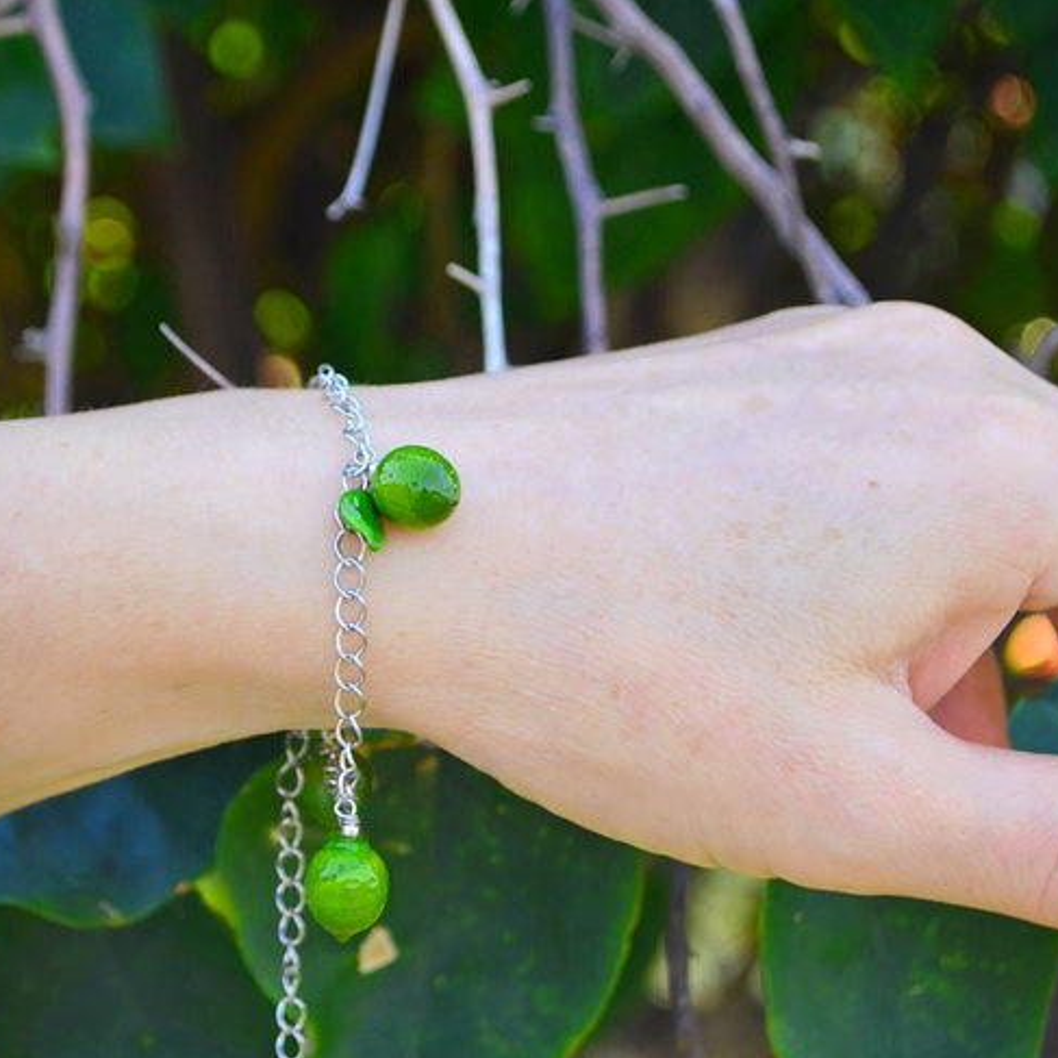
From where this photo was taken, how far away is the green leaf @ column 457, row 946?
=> Roughly 63.4 centimeters from the viewpoint.
